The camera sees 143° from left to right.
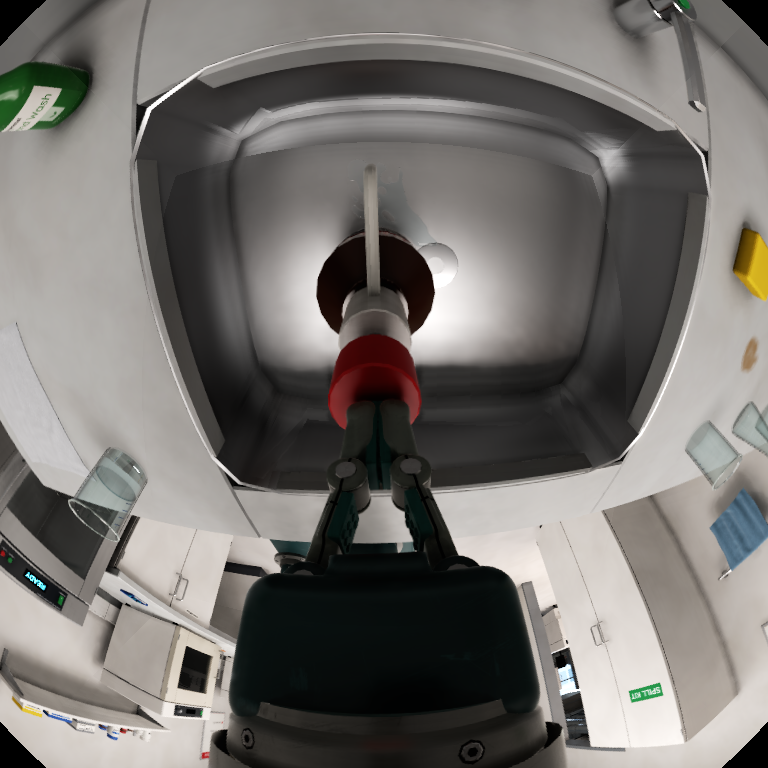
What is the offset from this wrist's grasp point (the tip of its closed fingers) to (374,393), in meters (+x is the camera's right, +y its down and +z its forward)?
(-0.002, -0.015, 0.008)

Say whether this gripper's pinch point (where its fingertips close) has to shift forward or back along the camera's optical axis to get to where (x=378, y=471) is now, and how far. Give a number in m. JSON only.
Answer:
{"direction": "back", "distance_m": 0.019}

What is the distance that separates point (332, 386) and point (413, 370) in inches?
1.42

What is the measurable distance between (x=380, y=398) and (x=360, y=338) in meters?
0.032

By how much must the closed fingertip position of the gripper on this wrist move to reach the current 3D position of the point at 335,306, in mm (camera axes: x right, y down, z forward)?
(-39, -83, 131)

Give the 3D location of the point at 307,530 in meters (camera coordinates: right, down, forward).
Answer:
(-0.107, 0.204, 0.388)

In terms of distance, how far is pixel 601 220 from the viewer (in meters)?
0.341

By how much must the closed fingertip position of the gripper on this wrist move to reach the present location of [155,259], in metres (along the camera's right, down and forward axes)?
(-0.196, -0.126, 0.082)

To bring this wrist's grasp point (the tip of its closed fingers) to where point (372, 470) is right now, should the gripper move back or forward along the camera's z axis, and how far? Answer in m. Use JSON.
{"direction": "back", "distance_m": 0.021}

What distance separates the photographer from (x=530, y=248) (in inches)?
14.75

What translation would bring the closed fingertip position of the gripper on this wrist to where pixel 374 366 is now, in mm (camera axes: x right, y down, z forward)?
(-2, -25, 1)

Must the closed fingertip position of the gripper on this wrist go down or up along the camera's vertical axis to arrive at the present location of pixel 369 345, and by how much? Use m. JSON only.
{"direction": "up", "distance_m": 0.035}

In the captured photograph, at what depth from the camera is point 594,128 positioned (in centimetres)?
21.4

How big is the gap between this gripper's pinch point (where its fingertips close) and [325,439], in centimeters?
32.1

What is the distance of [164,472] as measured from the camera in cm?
32.8

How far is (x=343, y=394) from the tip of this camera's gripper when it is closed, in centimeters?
2.2

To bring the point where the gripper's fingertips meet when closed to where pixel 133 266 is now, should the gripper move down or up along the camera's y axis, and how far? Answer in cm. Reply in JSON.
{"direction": "up", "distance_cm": 12.0}

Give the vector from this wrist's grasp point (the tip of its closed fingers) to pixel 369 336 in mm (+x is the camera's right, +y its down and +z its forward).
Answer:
(-5, -41, 23)

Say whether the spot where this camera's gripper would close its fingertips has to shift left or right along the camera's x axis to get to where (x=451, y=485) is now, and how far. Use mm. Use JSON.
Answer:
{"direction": "right", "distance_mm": 81}
